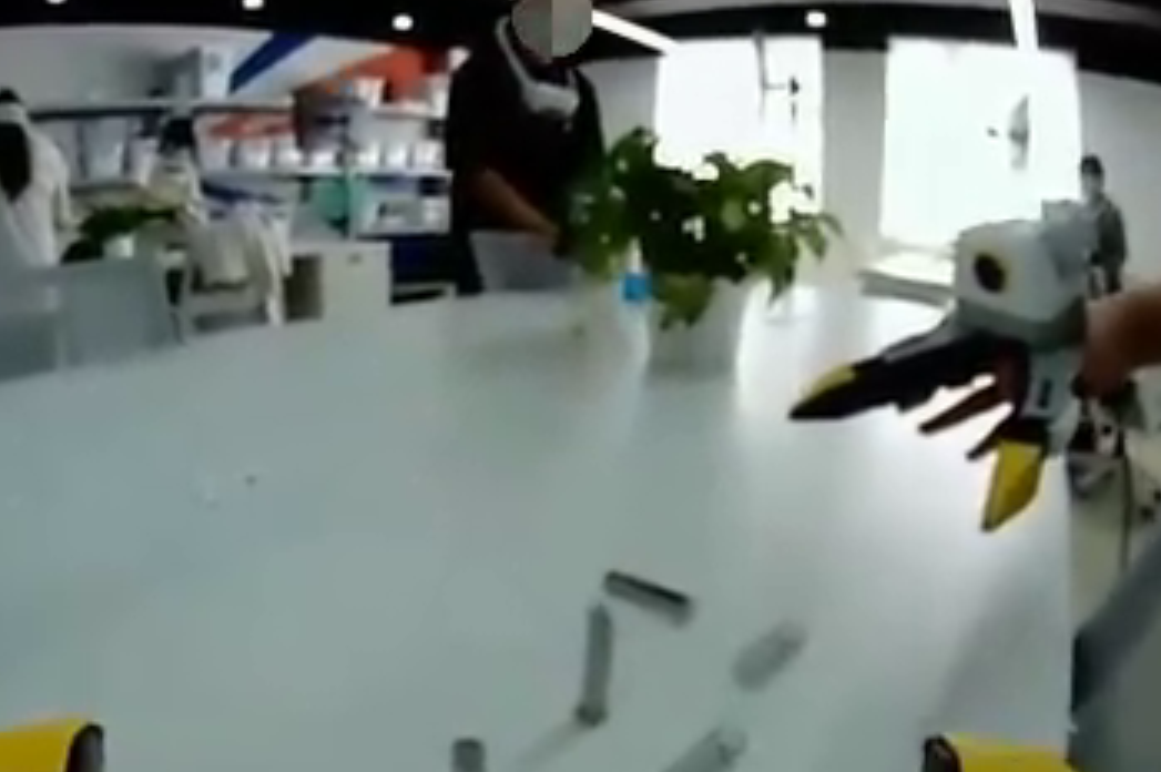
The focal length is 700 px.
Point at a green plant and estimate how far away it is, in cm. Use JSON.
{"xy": [713, 221], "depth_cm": 88.9}
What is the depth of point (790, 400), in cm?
81.7
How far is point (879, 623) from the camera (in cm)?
36.5
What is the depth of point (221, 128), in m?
4.49
